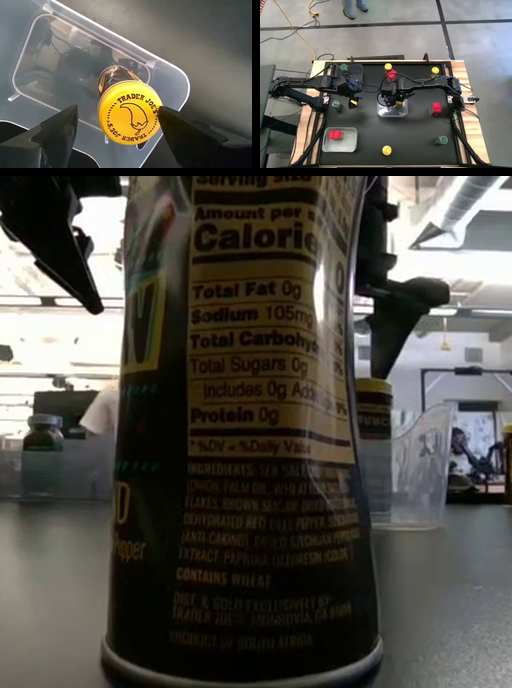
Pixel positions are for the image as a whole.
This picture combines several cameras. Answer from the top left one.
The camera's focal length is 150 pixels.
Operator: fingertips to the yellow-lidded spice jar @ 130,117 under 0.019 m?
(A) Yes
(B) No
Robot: A
